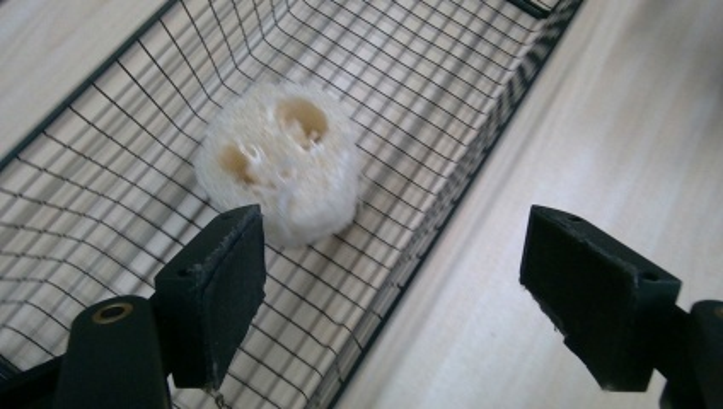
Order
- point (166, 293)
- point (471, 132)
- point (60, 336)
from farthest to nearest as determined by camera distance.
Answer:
point (471, 132), point (60, 336), point (166, 293)

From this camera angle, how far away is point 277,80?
23.4 centimetres

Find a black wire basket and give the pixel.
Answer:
(473, 169)

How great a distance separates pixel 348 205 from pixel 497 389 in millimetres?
142

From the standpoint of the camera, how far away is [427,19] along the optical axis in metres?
0.26

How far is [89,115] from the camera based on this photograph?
21.9 centimetres

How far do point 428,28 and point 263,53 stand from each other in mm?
114

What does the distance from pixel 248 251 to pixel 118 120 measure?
188 millimetres

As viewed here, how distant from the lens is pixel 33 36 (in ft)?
0.74

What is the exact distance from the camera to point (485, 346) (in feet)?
0.68

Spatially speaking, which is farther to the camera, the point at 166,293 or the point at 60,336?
the point at 60,336

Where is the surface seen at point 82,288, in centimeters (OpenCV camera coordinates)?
(-14.8, 4.5, 19.5)

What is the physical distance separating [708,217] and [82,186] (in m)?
0.38

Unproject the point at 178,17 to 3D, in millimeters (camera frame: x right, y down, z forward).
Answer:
(-119, -122, 239)

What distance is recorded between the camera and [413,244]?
0.716ft

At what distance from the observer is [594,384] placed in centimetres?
20.7

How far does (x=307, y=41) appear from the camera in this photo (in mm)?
243
